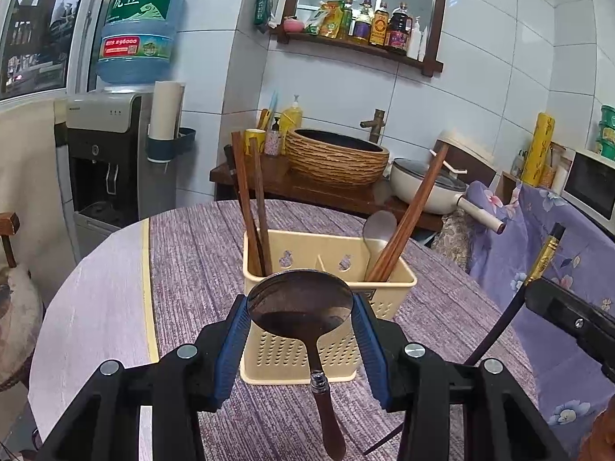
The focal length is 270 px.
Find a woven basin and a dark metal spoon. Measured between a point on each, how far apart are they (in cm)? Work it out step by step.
Woven basin: pixel (330, 158), depth ≈ 81.8 cm
Dark metal spoon: pixel (303, 304), depth ≈ 11.4 cm
Gap across the image ≈ 26.7 cm
Depth gap = 81.8 − 11.4 = 70.4 cm
Total distance = √(gap across the image² + depth gap²) = √(26.7² + 70.4²) = 75.3 cm
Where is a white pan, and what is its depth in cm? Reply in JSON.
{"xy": [407, 174], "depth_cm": 81.4}
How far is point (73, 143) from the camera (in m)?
0.618
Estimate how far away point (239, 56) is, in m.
0.794
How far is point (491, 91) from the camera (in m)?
0.966
